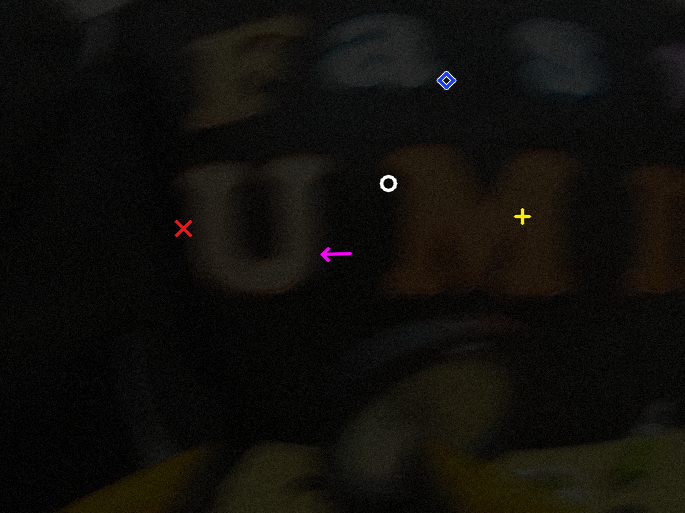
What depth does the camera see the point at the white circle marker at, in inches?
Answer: 29.3
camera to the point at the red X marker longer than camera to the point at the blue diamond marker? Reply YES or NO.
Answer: YES
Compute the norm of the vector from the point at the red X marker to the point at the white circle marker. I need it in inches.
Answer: 19.4
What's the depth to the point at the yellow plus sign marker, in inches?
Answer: 27.6
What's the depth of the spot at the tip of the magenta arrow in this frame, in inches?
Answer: 30.9
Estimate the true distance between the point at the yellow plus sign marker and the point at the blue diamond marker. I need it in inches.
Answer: 13.7
